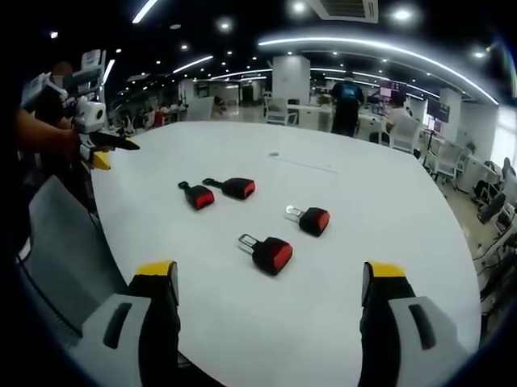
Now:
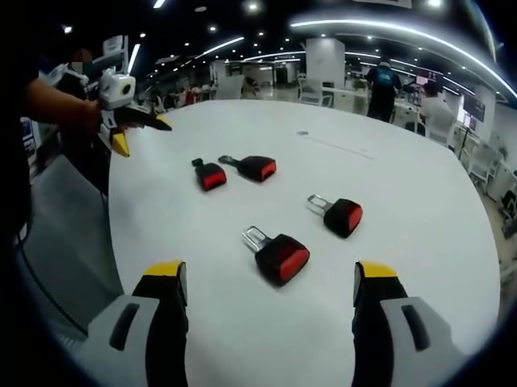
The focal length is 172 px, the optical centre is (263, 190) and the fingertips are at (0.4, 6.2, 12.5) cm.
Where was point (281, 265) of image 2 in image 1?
[274, 258]
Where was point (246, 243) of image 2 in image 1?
[242, 247]
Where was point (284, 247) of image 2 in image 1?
[274, 245]
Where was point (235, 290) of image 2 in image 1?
[240, 283]
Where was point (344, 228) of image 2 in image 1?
[316, 229]
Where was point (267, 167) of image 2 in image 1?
[248, 187]
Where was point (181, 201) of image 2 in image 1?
[175, 220]
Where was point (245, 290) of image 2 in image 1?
[247, 282]
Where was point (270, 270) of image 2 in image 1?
[265, 264]
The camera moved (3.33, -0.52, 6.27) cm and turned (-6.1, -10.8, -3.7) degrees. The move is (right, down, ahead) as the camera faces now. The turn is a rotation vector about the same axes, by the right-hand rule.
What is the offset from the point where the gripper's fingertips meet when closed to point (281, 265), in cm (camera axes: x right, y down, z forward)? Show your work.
Match in image 1: (274, 258)
Lens distortion: small
Without the rotation = (274, 258) rotated by (6.1, 10.8, 3.7) degrees = (302, 241)
Shift in y = 241 - 265 = -24 px
Pixels from centre = 241 - 190 = 51 px
Depth = (focal length · move down - pixels from centre · move ahead) / shift = (172 · (-0.52) - 51 · 6.27) / (-24) = (-89.44 - 319.77) / (-24) = -409.21 / (-24) = 17.1 cm
Right of the camera ≈ 1.9 cm
Down from the camera ≈ 8.0 cm
Offset = (right, down, depth) - fingertips = (1.9, 8.0, 17.1) - (0.4, 6.2, 12.5) = (1.5, 1.8, 4.6) cm
Between the fingers? no
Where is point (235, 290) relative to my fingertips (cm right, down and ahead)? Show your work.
Match in image 1: (240, 283)
Lens distortion: large, but it has little effect on this depth
Without the rotation = (240, 283) rotated by (6.1, 10.8, 3.7) degrees = (268, 259)
Shift in x = 268 - 235 = 33 px
Pixels from centre = 268 - 263 = 5 px
Depth = (focal length · move right - pixels from centre · move ahead) / shift = (172 · 3.33 - 5 · 6.27) / 33 = (572.76 - 31.35) / 33 = 541.41 / 33 = 16.4 cm
Right of the camera ≈ -3.1 cm
Down from the camera ≈ 11.0 cm
Offset = (right, down, depth) - fingertips = (-3.1, 11.0, 16.4) - (0.4, 6.2, 12.5) = (-3.5, 4.8, 3.9) cm
Between the fingers? no
